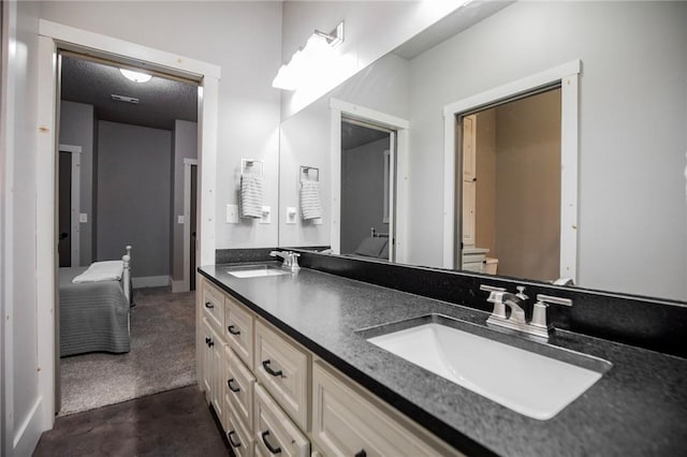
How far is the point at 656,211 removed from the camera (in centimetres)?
67

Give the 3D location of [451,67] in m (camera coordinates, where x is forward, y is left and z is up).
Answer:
(1.12, -0.39, 0.58)

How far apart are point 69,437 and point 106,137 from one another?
4.60 metres

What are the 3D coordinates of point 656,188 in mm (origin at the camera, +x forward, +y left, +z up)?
(673, -669, 86)

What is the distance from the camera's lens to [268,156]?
7.40 feet

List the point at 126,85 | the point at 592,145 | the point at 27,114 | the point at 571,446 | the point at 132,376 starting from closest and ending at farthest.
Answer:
the point at 571,446 → the point at 592,145 → the point at 27,114 → the point at 132,376 → the point at 126,85

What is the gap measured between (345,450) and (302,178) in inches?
67.3

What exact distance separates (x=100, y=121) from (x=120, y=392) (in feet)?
14.4

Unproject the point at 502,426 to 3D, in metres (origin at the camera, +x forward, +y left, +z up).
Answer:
(0.41, -0.21, -0.26)

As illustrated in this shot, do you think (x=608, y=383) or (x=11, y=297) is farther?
(x=11, y=297)

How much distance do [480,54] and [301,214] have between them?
1.42 m

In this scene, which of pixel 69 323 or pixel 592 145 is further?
pixel 69 323

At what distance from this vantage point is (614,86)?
2.41ft

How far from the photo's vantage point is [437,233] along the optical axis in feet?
3.91

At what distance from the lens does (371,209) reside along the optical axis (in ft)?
4.97

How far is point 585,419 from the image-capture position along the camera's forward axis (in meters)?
0.43

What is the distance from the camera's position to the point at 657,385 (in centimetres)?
53

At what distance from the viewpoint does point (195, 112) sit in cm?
432

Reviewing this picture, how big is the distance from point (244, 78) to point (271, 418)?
2075 millimetres

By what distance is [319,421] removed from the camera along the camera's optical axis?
73 cm

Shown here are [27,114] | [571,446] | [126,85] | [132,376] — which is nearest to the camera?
[571,446]

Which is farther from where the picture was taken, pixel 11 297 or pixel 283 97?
pixel 283 97

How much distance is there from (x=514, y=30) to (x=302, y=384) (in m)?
1.19
